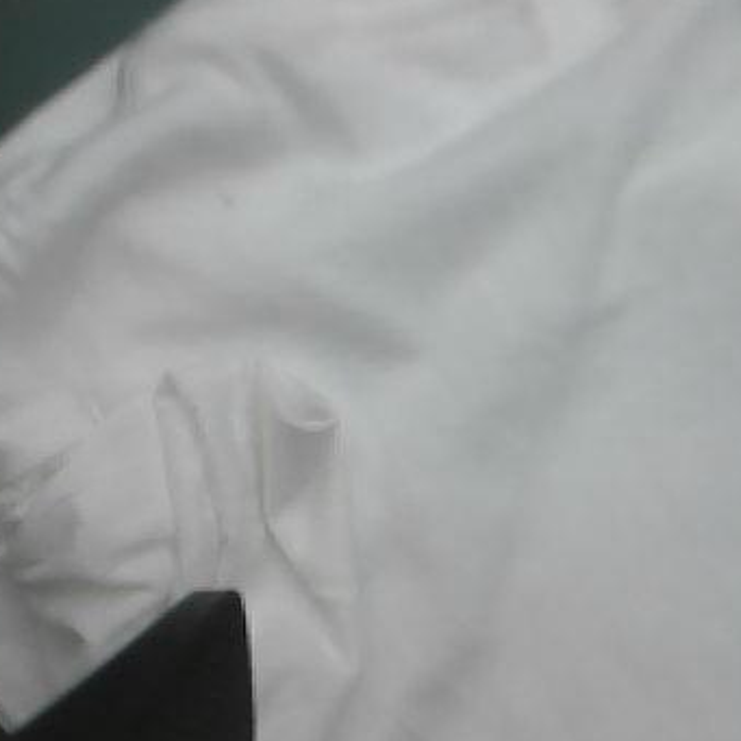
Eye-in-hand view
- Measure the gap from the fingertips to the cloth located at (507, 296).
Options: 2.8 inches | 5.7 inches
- 5.7 inches
